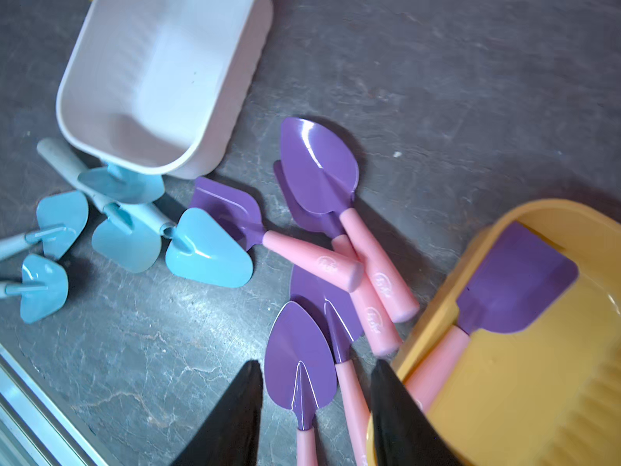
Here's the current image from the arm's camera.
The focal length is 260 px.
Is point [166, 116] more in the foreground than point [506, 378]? No.
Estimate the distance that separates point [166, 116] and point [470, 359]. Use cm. 40.6
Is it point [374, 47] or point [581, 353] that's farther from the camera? point [374, 47]
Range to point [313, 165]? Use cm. 27.4
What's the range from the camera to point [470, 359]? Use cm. 24.2
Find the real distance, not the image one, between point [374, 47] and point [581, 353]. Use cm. 33.6
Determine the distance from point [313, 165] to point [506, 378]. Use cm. 25.8
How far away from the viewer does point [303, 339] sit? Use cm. 26.6
